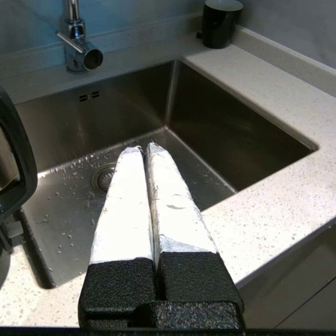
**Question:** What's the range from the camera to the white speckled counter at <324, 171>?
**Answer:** 52.7 cm.

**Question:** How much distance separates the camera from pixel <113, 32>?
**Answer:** 72.4 cm.

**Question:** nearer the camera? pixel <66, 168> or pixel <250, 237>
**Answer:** Pixel <250, 237>.

